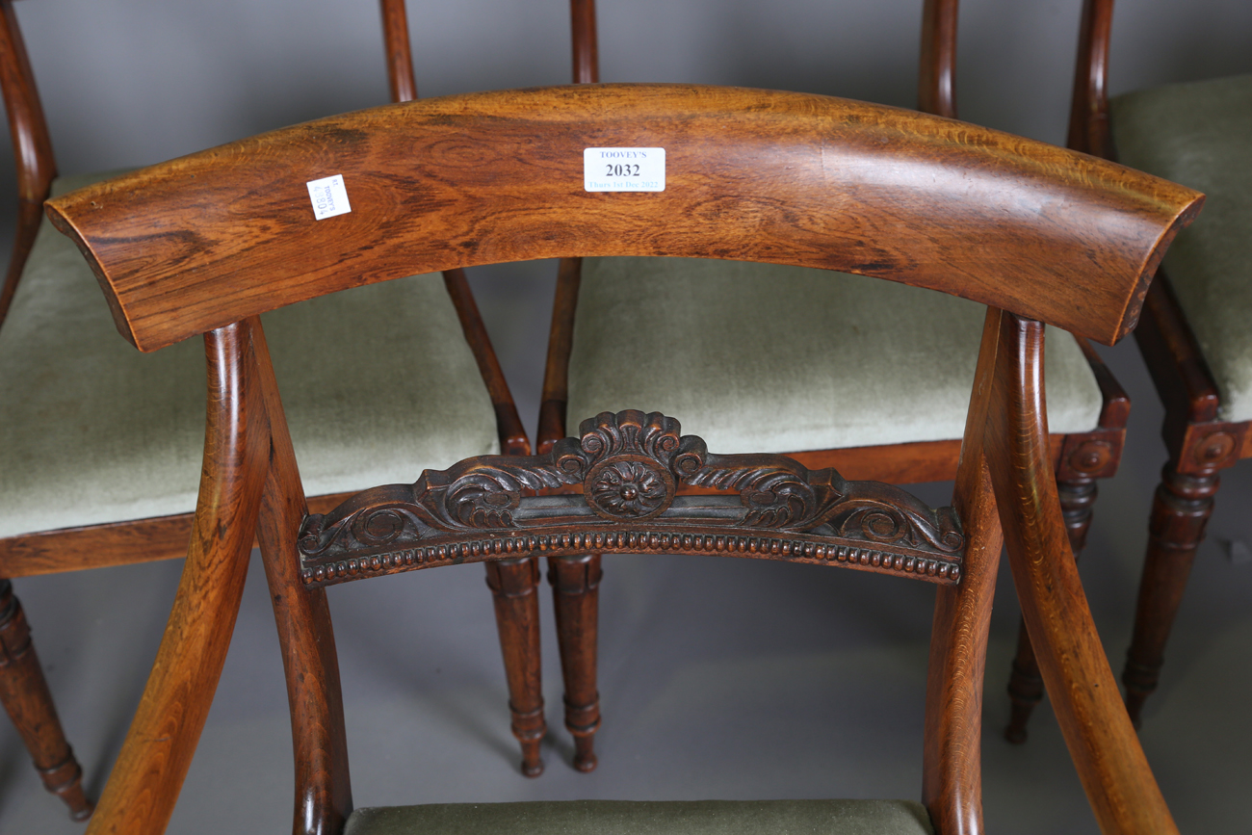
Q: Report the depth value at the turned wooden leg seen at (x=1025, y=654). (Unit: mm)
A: ~1481 millimetres
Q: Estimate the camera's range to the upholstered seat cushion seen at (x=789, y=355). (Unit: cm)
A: ~127.7 centimetres
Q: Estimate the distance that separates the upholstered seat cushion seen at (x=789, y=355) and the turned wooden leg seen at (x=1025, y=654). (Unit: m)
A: ~0.399 metres
